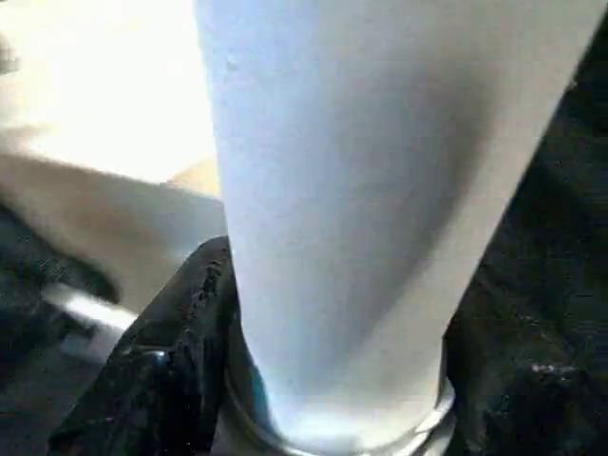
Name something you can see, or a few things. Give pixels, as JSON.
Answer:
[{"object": "leg", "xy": [360, 190]}]

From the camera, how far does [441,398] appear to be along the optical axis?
0.082 m
